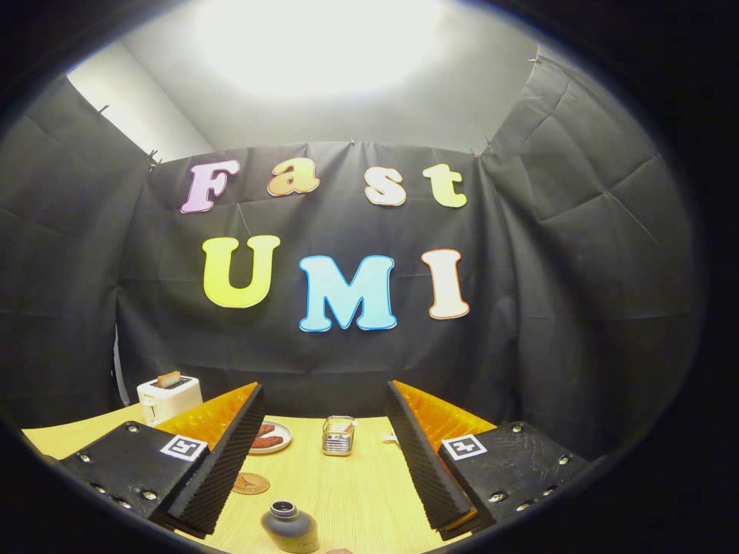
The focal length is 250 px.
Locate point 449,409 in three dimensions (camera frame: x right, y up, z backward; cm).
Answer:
(4.3, -7.5, -10.6)

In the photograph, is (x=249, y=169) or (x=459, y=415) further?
(x=249, y=169)

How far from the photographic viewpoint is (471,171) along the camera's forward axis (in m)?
1.08

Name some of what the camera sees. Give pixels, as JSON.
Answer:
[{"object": "tabletop", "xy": [359, 492]}]

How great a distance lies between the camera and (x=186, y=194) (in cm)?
93.7

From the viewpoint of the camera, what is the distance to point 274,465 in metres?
0.39

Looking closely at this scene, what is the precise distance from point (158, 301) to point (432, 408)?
1144mm

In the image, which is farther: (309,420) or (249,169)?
(249,169)

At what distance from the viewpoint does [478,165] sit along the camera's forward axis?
1.08m

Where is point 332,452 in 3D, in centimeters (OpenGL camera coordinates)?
(-6.7, -47.6, -45.6)

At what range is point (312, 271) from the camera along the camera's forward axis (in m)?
0.87

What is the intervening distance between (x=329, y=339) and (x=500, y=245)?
77.2 centimetres

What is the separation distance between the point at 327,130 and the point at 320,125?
0.317 feet

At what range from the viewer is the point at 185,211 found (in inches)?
36.13

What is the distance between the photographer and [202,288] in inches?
32.57

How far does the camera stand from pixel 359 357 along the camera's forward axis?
0.81 metres

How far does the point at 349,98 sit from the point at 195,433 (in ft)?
8.93

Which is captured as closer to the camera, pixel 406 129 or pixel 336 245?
pixel 336 245
